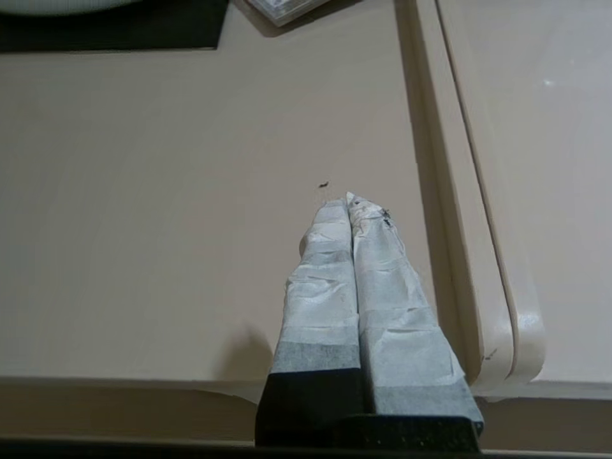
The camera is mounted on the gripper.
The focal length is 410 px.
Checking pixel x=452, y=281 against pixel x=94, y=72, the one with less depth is pixel x=452, y=281.
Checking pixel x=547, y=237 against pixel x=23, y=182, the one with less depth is pixel x=547, y=237.
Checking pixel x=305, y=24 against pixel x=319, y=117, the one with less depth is pixel x=319, y=117.
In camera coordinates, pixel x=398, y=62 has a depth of 328 millimetres.
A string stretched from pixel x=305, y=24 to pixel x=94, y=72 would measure 182 millimetres.
